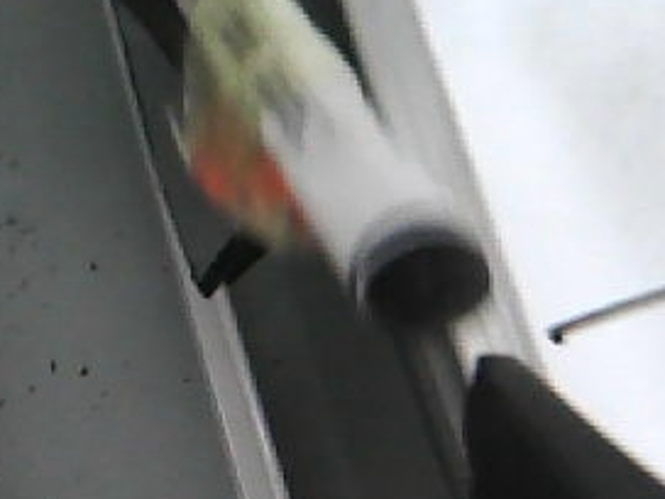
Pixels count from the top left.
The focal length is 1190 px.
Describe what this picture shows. A close, blurry view shows a white cylindrical item with a dark round end and a colourful label near dark gripper fingers, over a grey surface with pale edges.
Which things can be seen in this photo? A blurry white cylinder with a dark end and a yellow-green and orange label, dark gripper fingers, a pale-edged channel or tray, and a thin dark rod or wire.
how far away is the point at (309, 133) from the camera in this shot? The range from the camera to the point at (309, 133) is 152 mm.
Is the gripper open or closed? The gripper looks open, with its dark fingertips apart.
